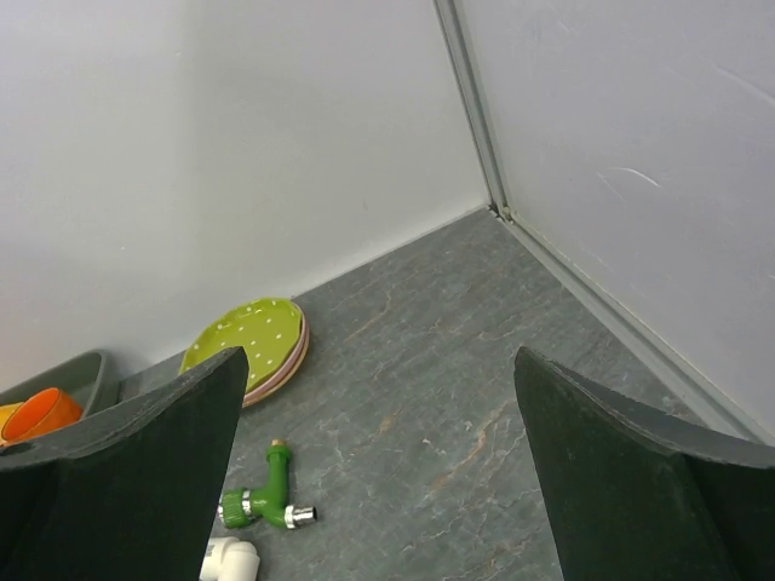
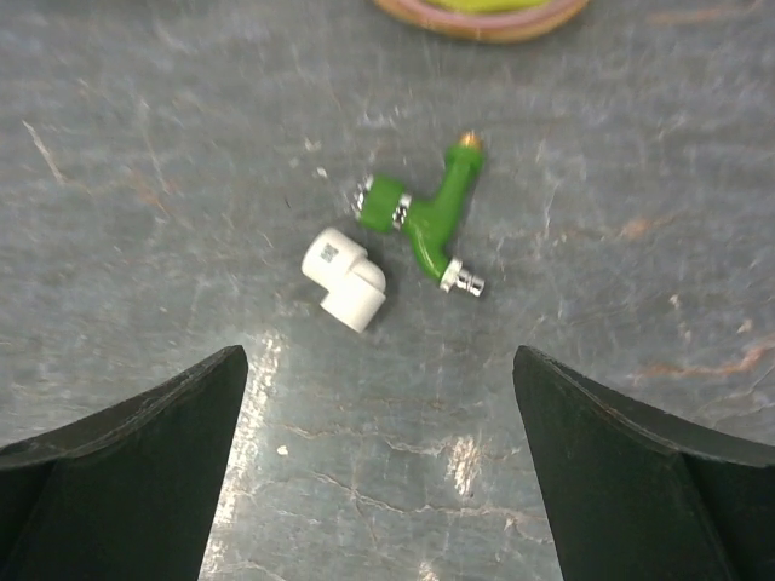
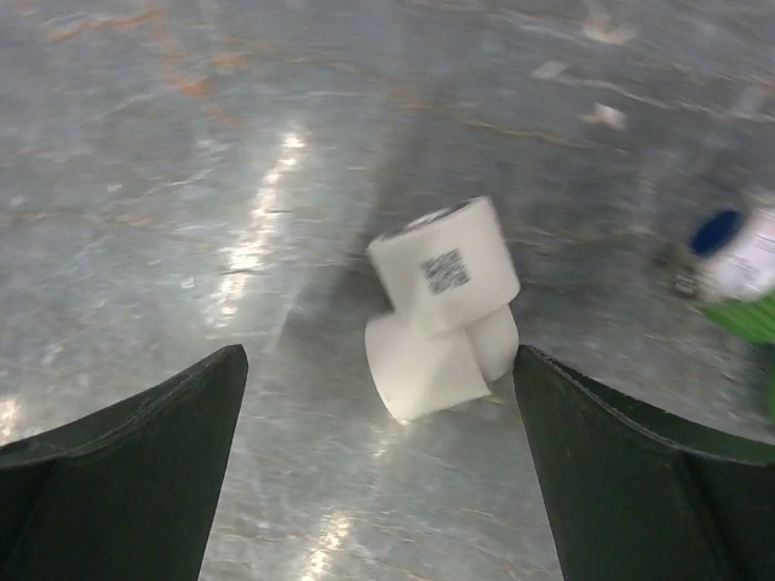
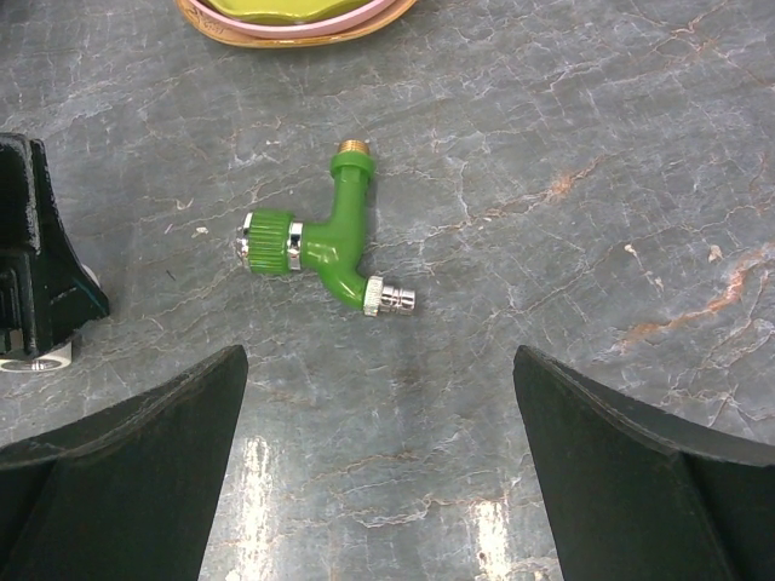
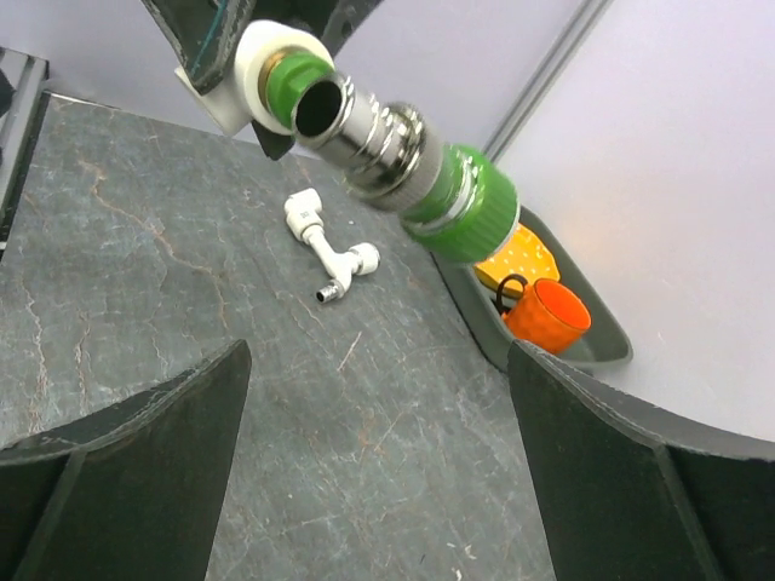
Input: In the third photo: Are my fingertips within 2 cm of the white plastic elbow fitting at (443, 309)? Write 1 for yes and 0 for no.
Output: 0
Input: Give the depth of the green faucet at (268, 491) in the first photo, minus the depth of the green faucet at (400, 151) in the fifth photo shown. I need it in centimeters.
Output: 39.7 cm
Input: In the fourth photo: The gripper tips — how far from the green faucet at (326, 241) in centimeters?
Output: 13.3 cm
